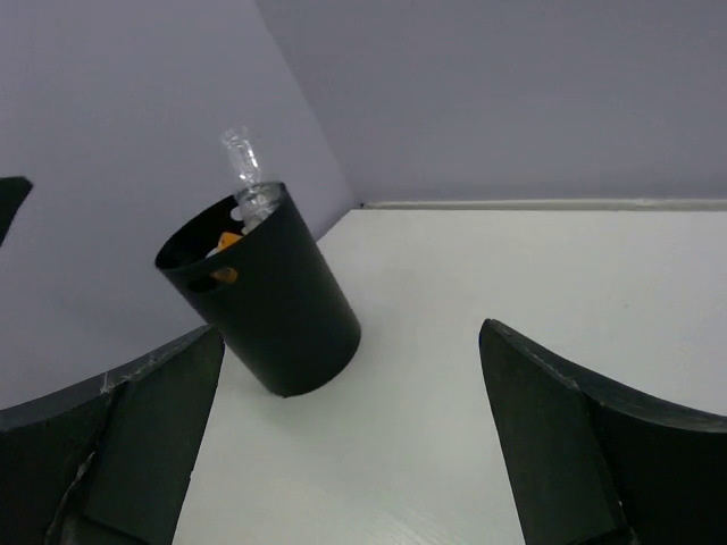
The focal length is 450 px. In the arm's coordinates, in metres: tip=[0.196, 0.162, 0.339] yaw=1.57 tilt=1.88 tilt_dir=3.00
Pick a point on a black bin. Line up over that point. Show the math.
Black bin: pixel (284, 317)
Where the gripper would land: below the picture
Error right in the picture ≈ -0.183 m
Error up in the picture ≈ 0.338 m
Picture right, in the arm's axes = (cos(yaw), sin(yaw)) = (cos(1.57), sin(1.57)) = (0.001, 1.000)
Picture up, in the arm's axes = (-sin(yaw), cos(yaw)) = (-1.000, 0.001)
Move = error right × picture right + error up × picture up = -0.183 × (0.001, 1.000) + 0.338 × (-1.000, 0.001) = (-0.338, -0.183) m
Goal = tip + move = (0.196, 0.162) + (-0.338, -0.183) = (-0.142, -0.021) m
Length of the move = √((-0.338)² + (-0.183)²) = 0.384 m
Lined up to begin with (within 0.02 m)? 0.384 ≥ 0.02, so no
